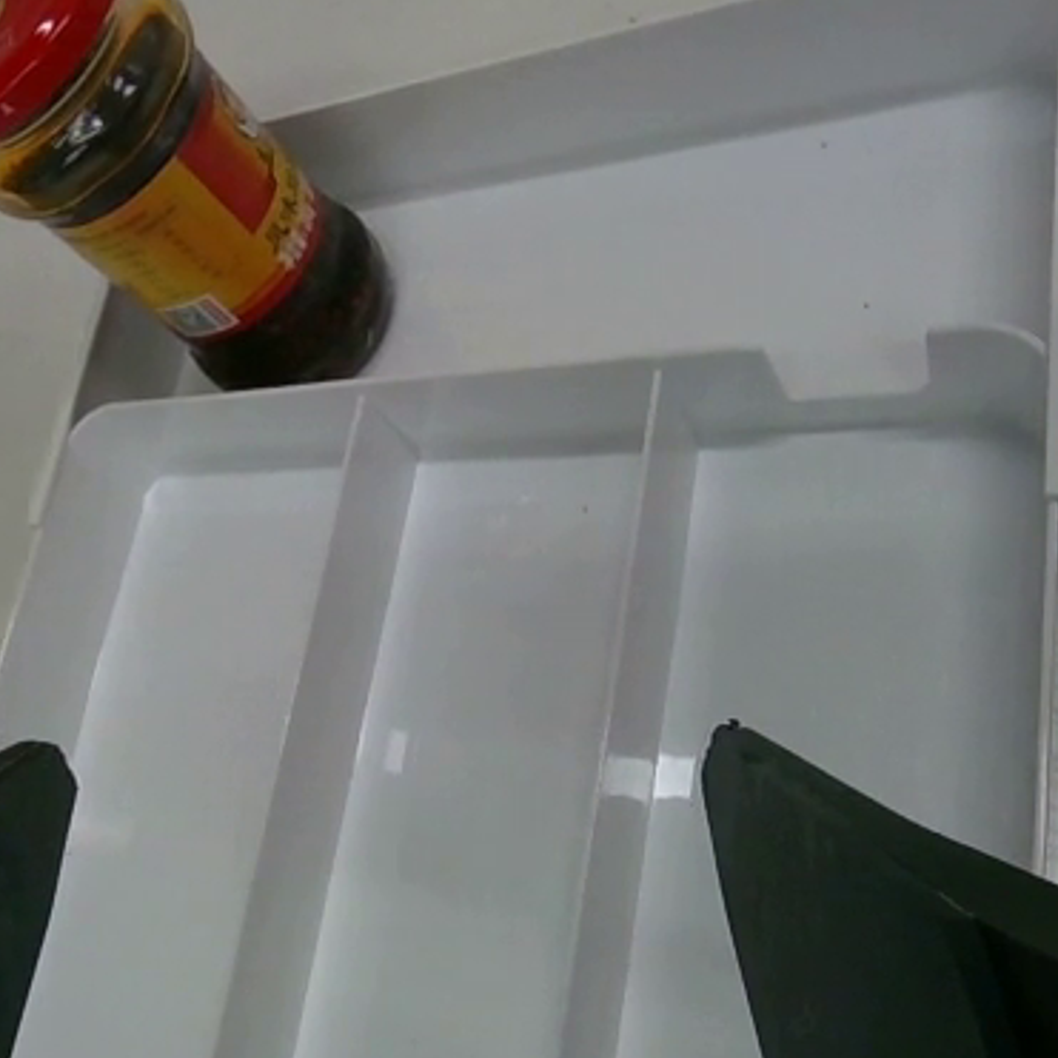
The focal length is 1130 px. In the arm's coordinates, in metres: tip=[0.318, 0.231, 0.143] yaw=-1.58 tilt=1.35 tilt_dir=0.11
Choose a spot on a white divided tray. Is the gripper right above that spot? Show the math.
White divided tray: at (389, 654)
Going straight down, the gripper lands at: (665, 909)
Error right in the image ≈ -0.067 m
Error up in the image ≈ 0.073 m
Image right, in the arm's axes = (cos(yaw), sin(yaw)) = (cos(-1.58), sin(-1.58)) = (-0.009, -1.000)
Image up, in the arm's axes = (-sin(yaw), cos(yaw)) = (1.000, -0.009)
Move = error right × image right + error up × image up = -0.067 × (-0.009, -1.000) + 0.073 × (1.000, -0.009) = (0.074, 0.066) m
Target = tip + move = (0.318, 0.231) + (0.074, 0.066) = (0.392, 0.297) m
Distance to move = √(0.074² + 0.066²) = 0.099 m
Lined up (within 0.02 m)? 0.099 ≥ 0.02, so no
